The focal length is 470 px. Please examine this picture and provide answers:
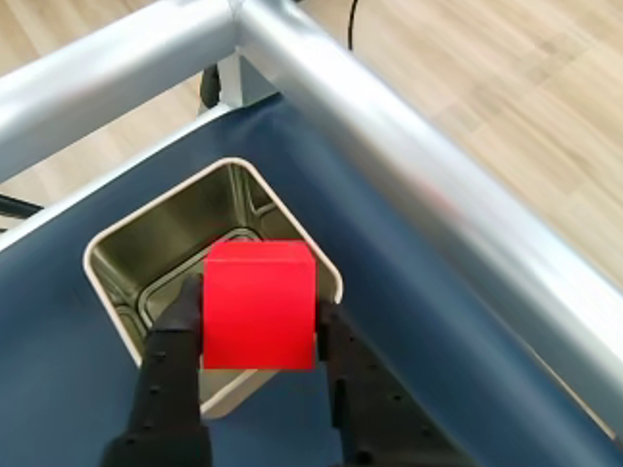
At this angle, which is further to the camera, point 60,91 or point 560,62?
point 560,62

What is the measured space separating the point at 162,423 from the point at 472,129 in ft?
4.142

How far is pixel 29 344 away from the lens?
248mm

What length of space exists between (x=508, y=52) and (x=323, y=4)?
0.550 metres

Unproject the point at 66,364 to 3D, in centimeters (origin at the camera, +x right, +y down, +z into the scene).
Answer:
(-13.0, 6.9, 25.1)

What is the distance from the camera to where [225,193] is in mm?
216

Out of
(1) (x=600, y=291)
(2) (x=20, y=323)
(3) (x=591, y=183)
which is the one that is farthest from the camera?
(3) (x=591, y=183)

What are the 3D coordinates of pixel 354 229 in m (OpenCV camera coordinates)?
(0.025, -0.003, 0.288)

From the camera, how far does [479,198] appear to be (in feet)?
0.593

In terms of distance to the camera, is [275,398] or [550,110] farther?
[550,110]

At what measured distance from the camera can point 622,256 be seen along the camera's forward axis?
1136 mm

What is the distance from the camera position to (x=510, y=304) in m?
0.190

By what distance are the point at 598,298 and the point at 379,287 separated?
0.400ft

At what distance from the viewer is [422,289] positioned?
28.2cm

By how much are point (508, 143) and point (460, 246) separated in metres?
1.156

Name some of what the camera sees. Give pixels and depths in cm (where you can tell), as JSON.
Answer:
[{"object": "wooden floor", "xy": [595, 6], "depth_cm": 144.3}, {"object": "red cube", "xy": [260, 304], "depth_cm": 14.1}, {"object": "container", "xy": [135, 270]}]

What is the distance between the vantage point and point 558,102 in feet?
4.231

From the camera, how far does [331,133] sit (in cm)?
20.7
